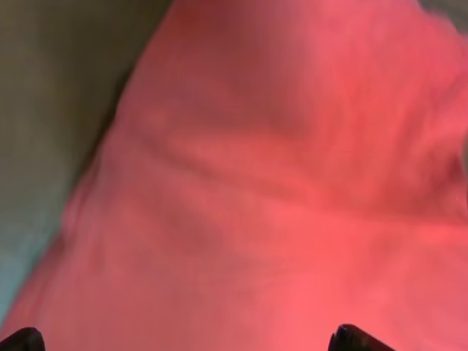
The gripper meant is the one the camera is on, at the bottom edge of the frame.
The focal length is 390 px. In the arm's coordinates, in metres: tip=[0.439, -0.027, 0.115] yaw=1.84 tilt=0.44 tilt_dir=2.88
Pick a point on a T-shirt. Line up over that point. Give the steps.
T-shirt: pixel (273, 223)
Where the gripper would land: (133, 252)
Offset right in the image ≈ 0.081 m
Offset up in the image ≈ 0.014 m
Image right, in the arm's axes = (cos(yaw), sin(yaw)) = (cos(1.84), sin(1.84)) = (-0.266, 0.964)
Image up, in the arm's axes = (-sin(yaw), cos(yaw)) = (-0.964, -0.266)
Move = offset right · image right + offset up · image up = 0.081 · (-0.266, 0.964) + 0.014 · (-0.964, -0.266) = (-0.035, 0.074) m
Target = tip + move = (0.439, -0.027) + (-0.035, 0.074) = (0.404, 0.047) m
Length of the move = √((-0.035)² + 0.074²) = 0.082 m
Lined up before the move (within 0.02 m)? 0.082 ≥ 0.02, so no
